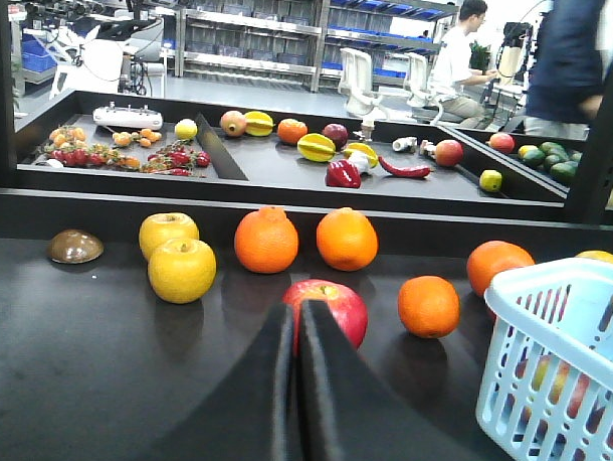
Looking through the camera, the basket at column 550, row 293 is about 52.5 centimetres away.
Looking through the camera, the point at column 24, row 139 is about 99.7 centimetres away.
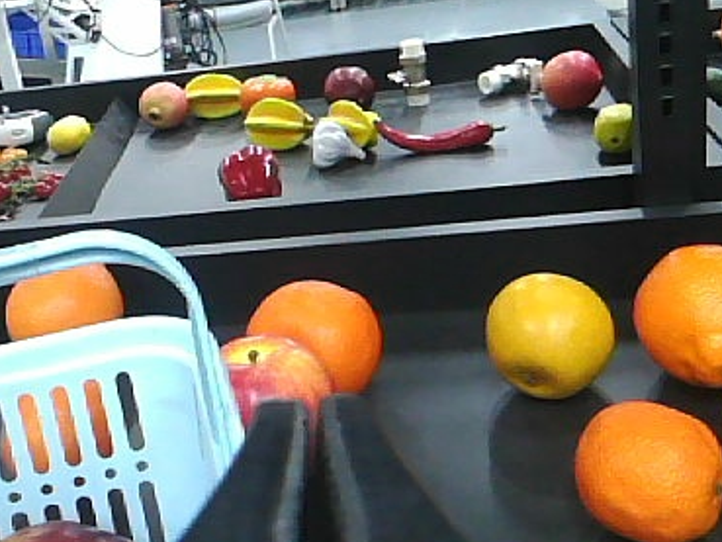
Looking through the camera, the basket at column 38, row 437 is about 50.8 centimetres away.
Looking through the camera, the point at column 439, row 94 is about 148.0 centimetres away.
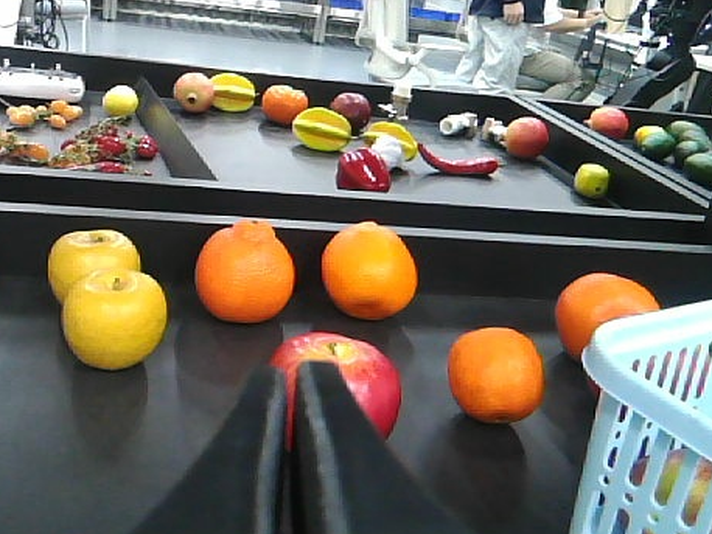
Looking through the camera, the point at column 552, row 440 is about 64.4 centimetres away.
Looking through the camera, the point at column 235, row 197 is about 86.8 centimetres away.
